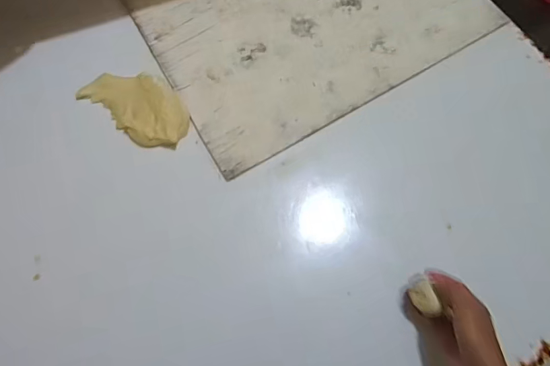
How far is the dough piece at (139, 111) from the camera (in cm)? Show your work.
Endpoints: (99, 76), (182, 139)
Real size ≈ 17.1 cm
Size in pixels = √((182 - 99)² + (139 - 76)²) = 104 px
Focal length ≈ 410 px
Distance = focal length · real size / size in pixels = 410 · 17.1 / 104 = 67.4 cm
